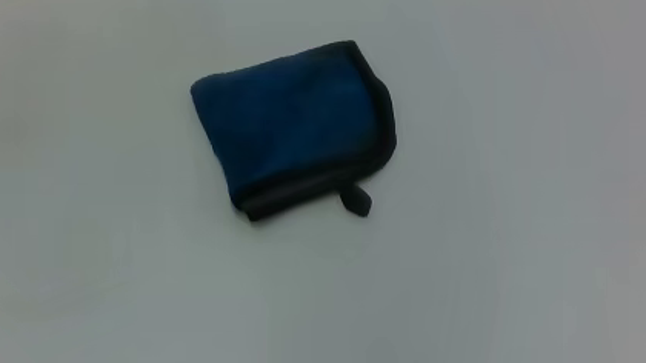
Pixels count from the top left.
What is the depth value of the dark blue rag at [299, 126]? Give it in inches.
23in
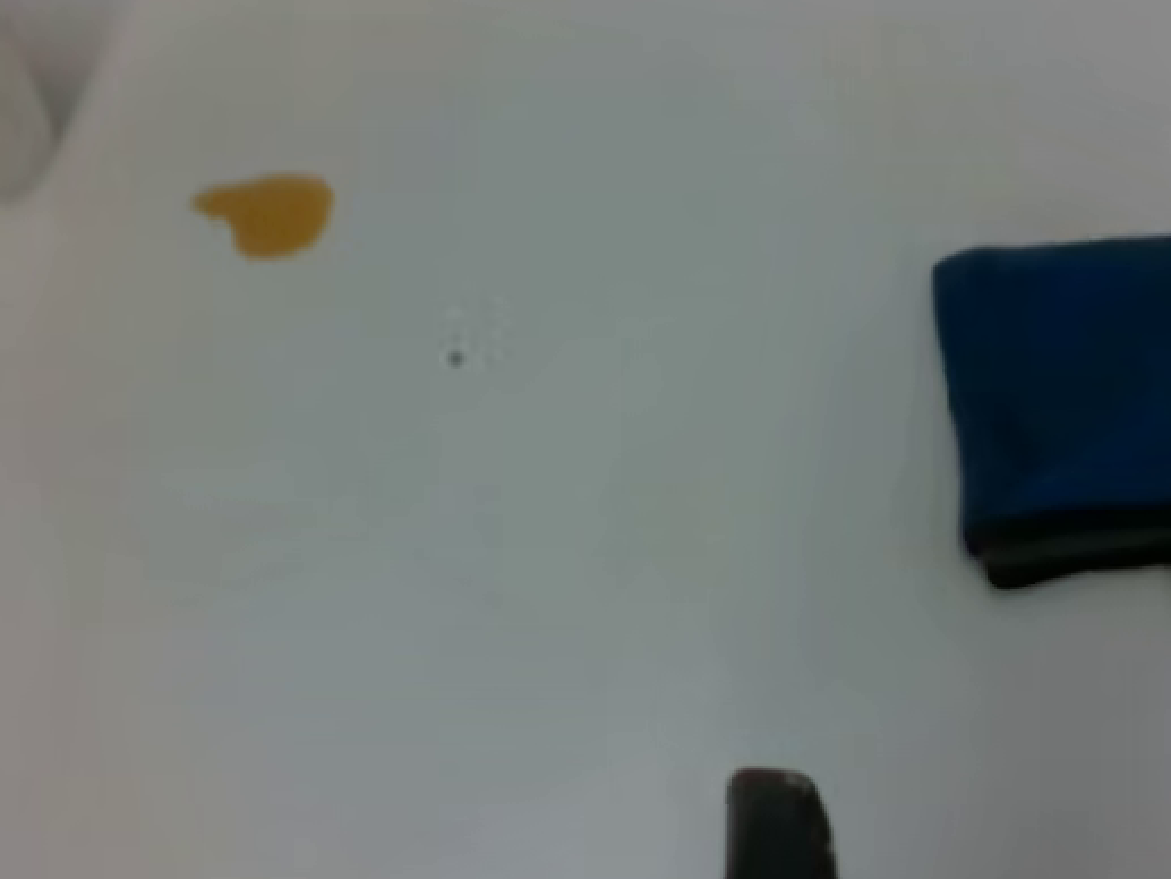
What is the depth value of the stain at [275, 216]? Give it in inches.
20in
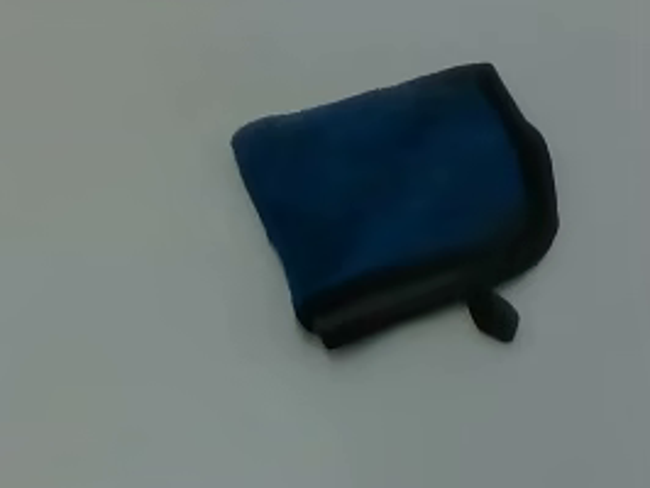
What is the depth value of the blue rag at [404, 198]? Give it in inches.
23in
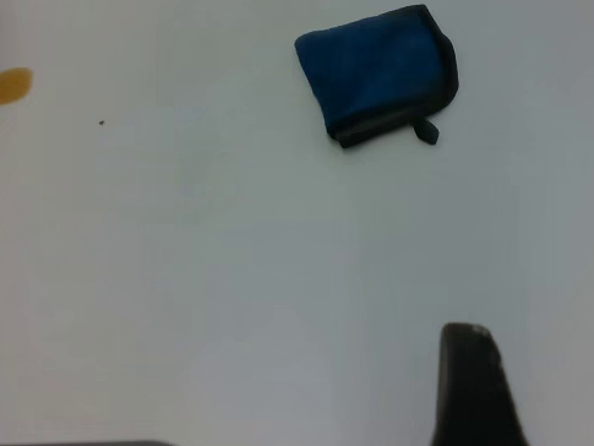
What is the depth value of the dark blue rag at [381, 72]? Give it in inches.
23in
